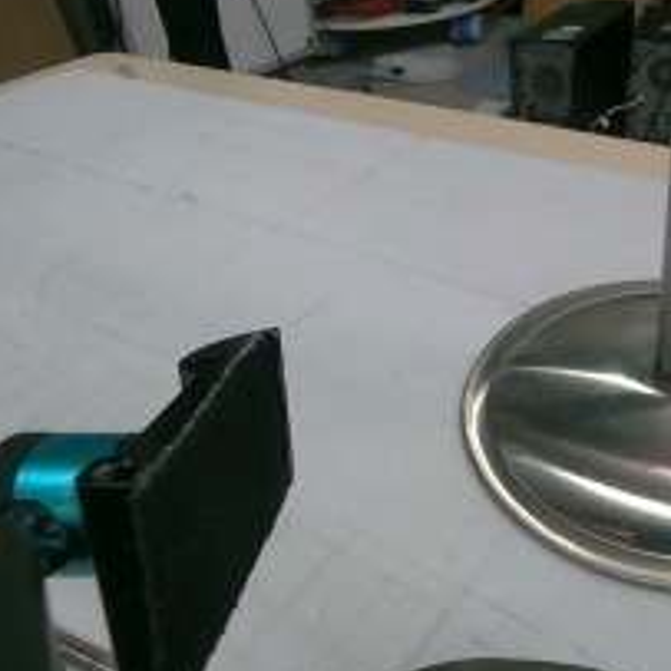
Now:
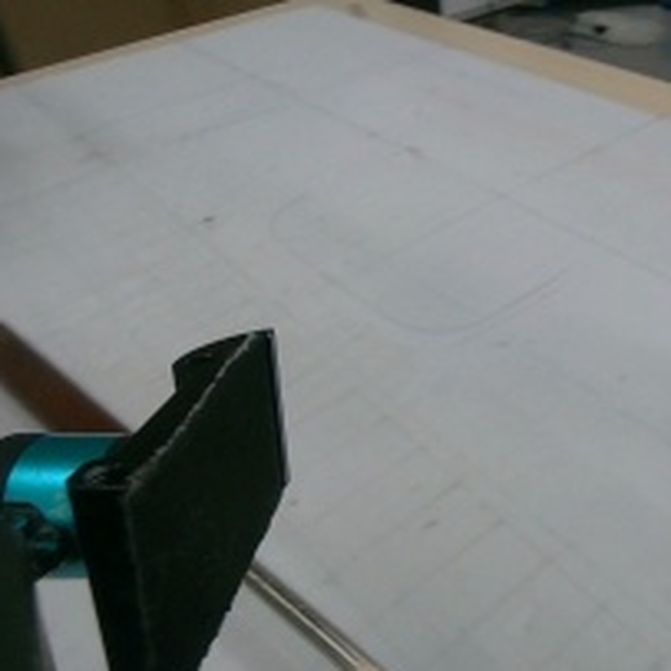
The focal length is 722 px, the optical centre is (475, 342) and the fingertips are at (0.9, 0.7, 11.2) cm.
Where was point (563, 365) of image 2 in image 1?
[343, 371]
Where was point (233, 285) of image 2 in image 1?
out of view
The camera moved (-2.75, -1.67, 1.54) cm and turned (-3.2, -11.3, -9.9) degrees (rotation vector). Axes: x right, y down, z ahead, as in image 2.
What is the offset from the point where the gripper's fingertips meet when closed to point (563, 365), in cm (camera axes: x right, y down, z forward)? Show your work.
In image 1: (343, 371)
Lens distortion: small
Corrected for the turn = (343, 371) rotated by (3.2, 11.3, 9.9) degrees = (487, 320)
Shift in x = 487 - 563 = -76 px
Pixels from centre = 487 - 475 = 12 px
Depth = (focal length * move right - pixels from centre * move ahead) / shift = (722 * (-2.75) - 12 * 1.54) / (-76) = (-1985.5 - 18.48) / (-76) = -2003.98 / (-76) = 26.4 cm
Right of the camera = (x - centre x) * depth / focal length = (563 - 475) * 26.4 / 722 = 3.2 cm
Down from the camera = (y - centre y) * depth / focal length = (365 - 342) * 26.4 / 722 = 0.8 cm
From the fingertips = (right, down, depth) - fingertips = (3.2, 0.8, 26.4) - (0.9, 0.7, 11.2) = (2.3, 0.1, 15.2) cm
Would the fingertips close on that exact spot? no
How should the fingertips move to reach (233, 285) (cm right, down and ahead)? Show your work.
In image 1: out of view, so can't triangulate
Depth ~ 31.4 cm
Right of the camera = (x - centre x) * depth / focal length = (233 - 475) * 31.4 / 722 = -10.5 cm
Down from the camera = (y - centre y) * depth / focal length = (285 - 342) * 31.4 / 722 = -2.5 cm
From the fingertips = (right, down, depth) - fingertips = (-10.5, -2.5, 31.4) - (0.9, 0.7, 11.2) = (-11.4, -3.2, 20.2) cm
Would the fingertips close on that exact spot? no
